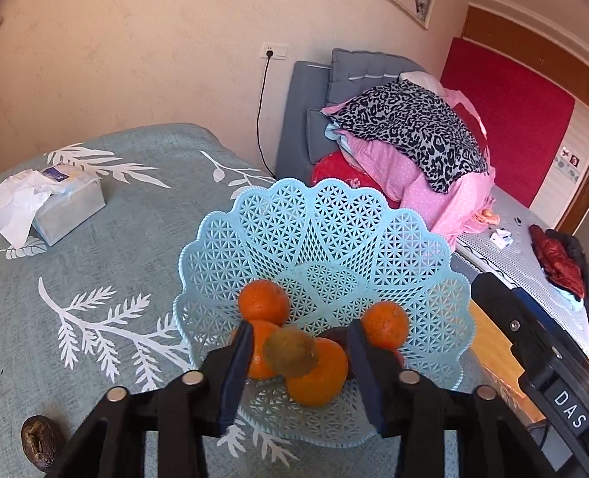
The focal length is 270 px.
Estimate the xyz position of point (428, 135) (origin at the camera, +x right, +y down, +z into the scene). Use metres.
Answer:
(0.608, -0.488, 1.056)

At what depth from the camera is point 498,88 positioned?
2.162 m

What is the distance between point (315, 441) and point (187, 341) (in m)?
0.089

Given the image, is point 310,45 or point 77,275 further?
point 310,45

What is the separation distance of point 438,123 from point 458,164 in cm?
29.8

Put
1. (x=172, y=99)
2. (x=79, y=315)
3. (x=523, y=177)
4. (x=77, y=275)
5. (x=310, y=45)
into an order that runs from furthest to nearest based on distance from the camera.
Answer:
(x=523, y=177) > (x=310, y=45) > (x=172, y=99) > (x=77, y=275) > (x=79, y=315)

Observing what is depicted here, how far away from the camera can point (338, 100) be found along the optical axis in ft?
4.699

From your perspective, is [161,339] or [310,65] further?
[310,65]

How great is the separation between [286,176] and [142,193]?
1450 millimetres

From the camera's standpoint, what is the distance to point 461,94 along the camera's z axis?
71.35 inches

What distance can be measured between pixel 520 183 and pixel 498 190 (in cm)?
95.4

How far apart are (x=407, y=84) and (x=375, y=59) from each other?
0.265m

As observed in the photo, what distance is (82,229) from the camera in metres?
0.231

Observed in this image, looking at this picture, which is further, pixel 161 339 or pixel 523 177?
pixel 523 177

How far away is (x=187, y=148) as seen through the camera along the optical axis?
1.322 ft

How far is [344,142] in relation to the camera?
136.9 centimetres

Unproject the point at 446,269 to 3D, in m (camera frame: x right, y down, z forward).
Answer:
(0.127, 0.024, 0.196)

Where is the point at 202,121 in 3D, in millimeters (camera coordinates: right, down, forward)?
(-461, -595, 1190)

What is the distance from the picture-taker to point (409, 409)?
59mm

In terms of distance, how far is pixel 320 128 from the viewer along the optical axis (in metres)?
1.419

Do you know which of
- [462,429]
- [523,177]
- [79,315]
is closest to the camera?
[462,429]

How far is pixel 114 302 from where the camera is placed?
18.4cm

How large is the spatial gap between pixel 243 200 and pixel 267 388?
149 mm
